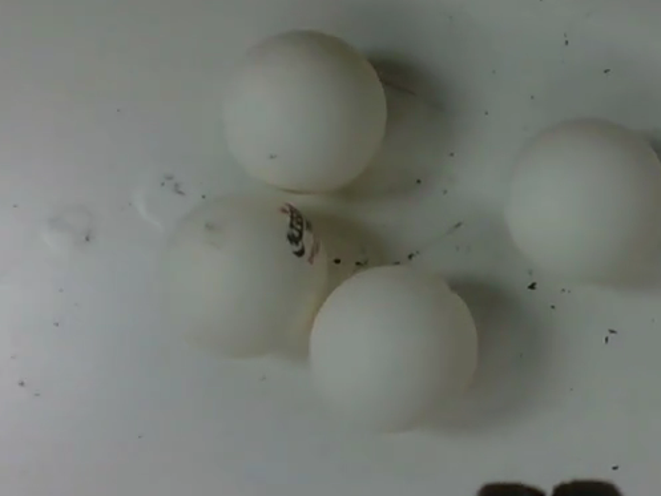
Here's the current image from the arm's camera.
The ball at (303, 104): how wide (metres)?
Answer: 0.037
